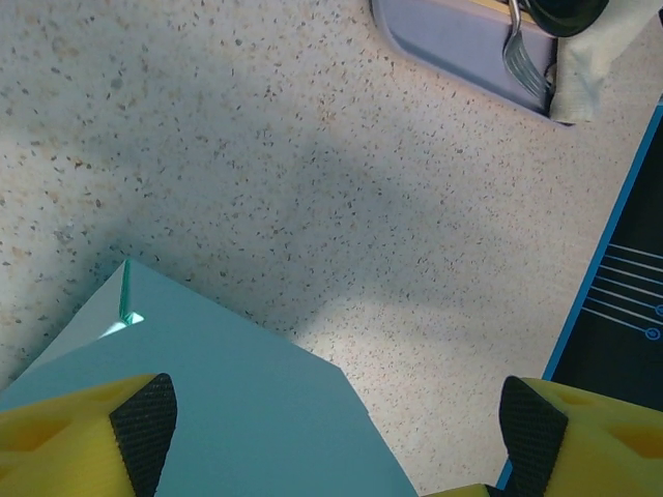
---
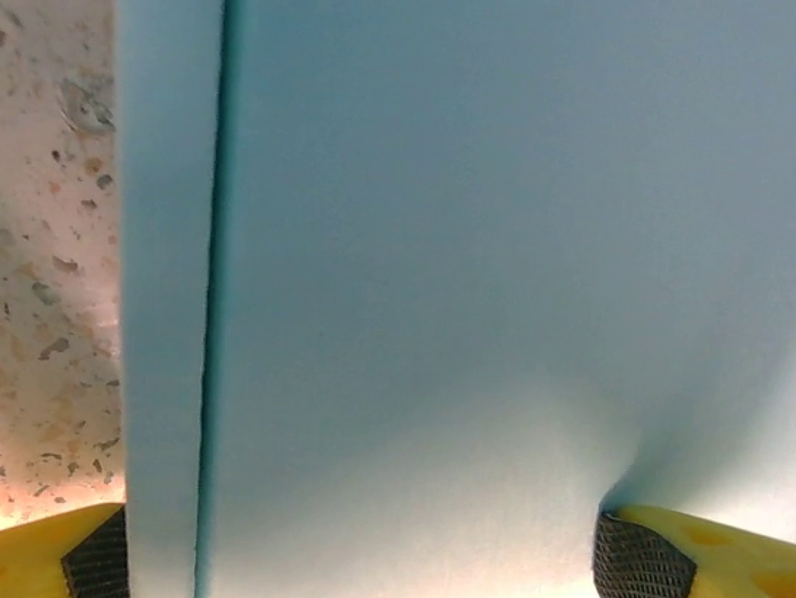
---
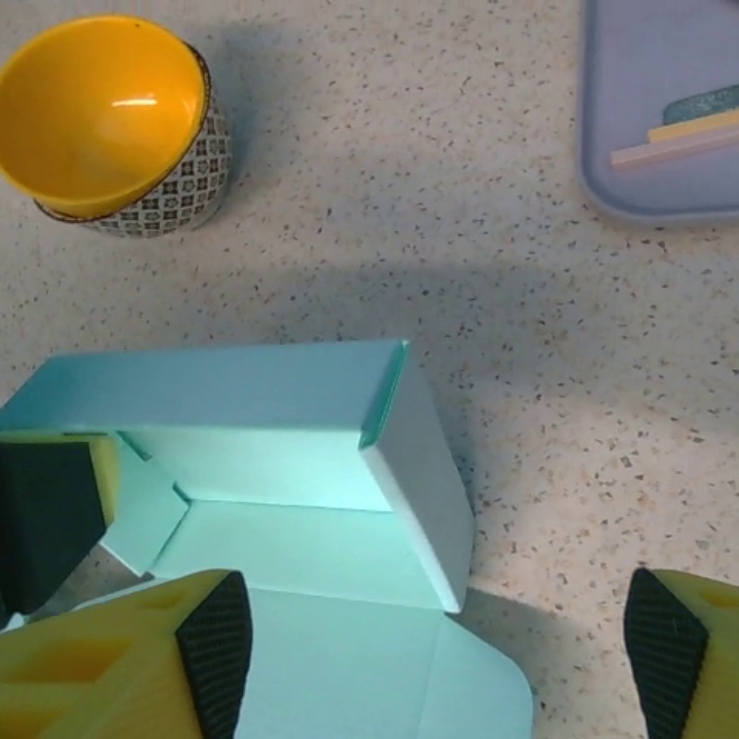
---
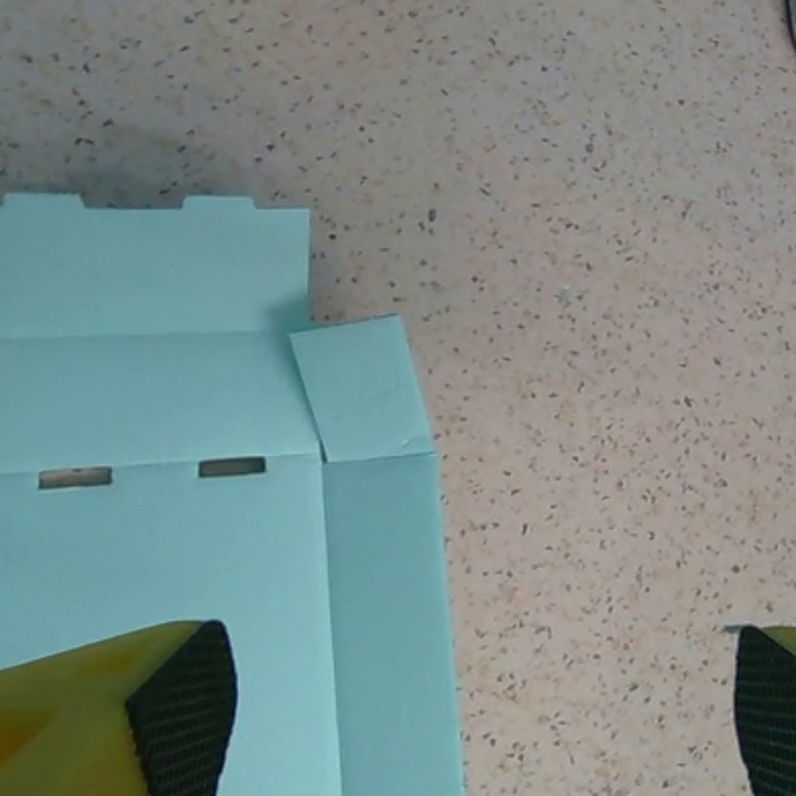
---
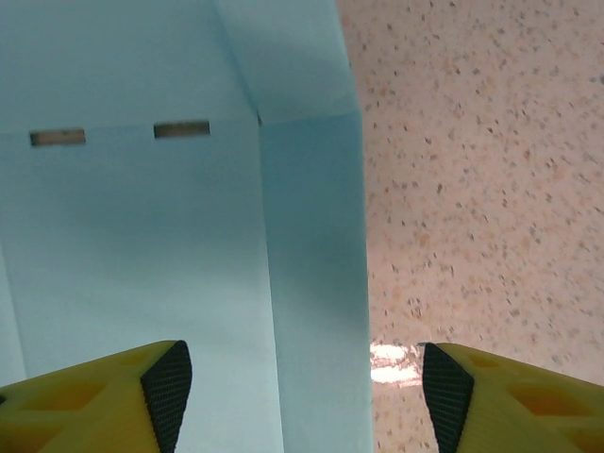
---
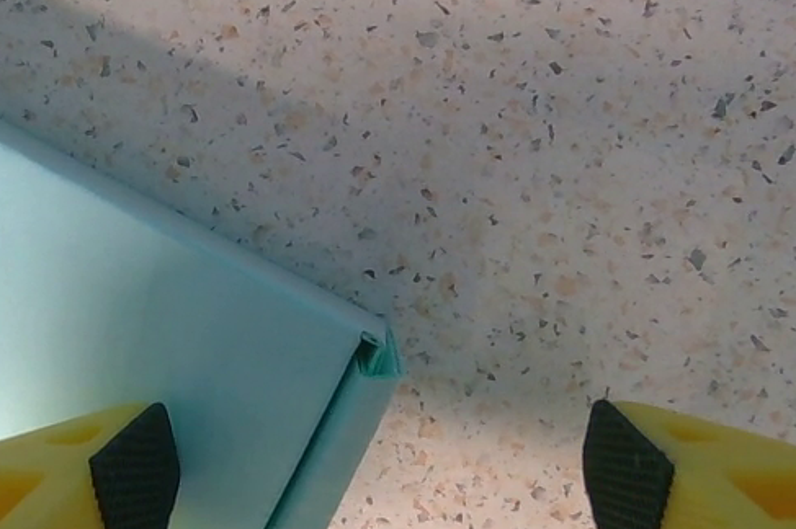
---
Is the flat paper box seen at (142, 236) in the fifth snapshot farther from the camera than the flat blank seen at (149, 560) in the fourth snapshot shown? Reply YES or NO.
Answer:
NO.
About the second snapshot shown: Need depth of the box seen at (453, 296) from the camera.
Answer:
6.4 centimetres.
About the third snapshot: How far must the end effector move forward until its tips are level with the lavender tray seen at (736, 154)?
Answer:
20.7 centimetres.
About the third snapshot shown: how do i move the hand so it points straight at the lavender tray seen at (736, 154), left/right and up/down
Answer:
Right 13.0 centimetres; up 4.4 centimetres.
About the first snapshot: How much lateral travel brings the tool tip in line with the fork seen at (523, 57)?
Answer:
Right 15.5 centimetres.
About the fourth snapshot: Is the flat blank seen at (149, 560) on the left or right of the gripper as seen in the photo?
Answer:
Left.
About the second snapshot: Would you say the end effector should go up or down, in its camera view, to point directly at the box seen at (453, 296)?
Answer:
Up.
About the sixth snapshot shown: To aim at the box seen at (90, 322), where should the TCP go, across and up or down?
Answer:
Left 4.4 centimetres; up 1.3 centimetres.
